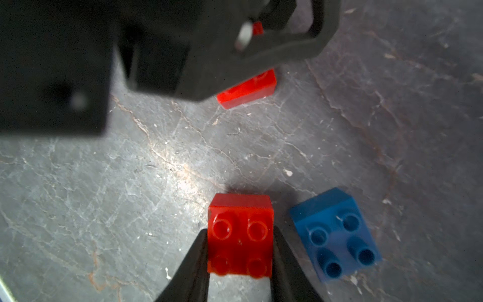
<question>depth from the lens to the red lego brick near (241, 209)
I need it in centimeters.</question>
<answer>8.4 centimeters</answer>
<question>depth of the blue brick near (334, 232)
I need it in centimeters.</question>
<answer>8.5 centimeters</answer>
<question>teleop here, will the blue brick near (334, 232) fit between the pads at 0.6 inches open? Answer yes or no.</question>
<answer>No</answer>
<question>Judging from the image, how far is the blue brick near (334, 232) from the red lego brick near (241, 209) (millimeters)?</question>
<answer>48 millimeters</answer>
